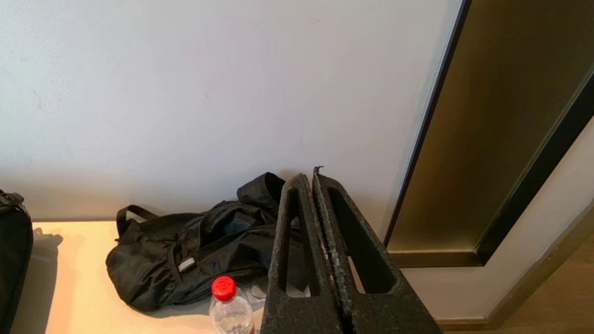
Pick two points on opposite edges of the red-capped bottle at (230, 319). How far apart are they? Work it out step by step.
True span ≈ 5.6 cm
Opposite edges: (215, 325), (253, 311)
Apparent span = √((253 − 215)² + (325 − 311)²) = 40 px
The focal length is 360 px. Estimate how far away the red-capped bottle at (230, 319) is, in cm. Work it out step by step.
Depth = focal length × true span ÷ apparent span = 360 × 5.6 ÷ 40 = 50.4 cm
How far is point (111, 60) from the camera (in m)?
0.55
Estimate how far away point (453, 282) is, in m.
1.10
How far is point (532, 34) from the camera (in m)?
0.52
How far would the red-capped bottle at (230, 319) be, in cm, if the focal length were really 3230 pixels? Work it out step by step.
Depth = focal length × true span ÷ apparent span = 3230 × 5.6 ÷ 40 = 452.2 cm
